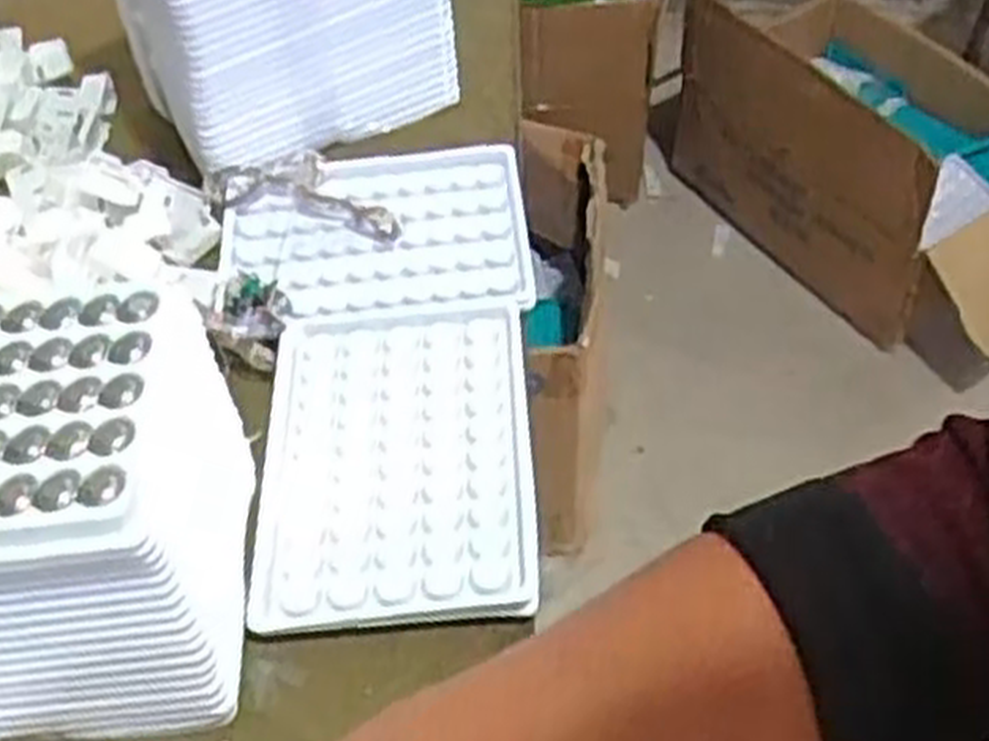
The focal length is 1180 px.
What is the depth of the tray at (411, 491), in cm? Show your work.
Opposite edges: (388, 313), (388, 627)
Real size ≈ 11.4 cm
Apparent size = 627 − 313 = 314 px
Distance = focal length × real size ÷ apparent size = 1180 × 11.4 ÷ 314 = 42.8 cm
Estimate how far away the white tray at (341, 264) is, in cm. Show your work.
Opposite edges: (222, 237), (527, 227)
Real size ≈ 13.2 cm
Apparent size = √((527 − 222)² + (237 − 227)²) = 305 px
Distance = focal length × real size ÷ apparent size = 1180 × 13.2 ÷ 305 = 51.1 cm
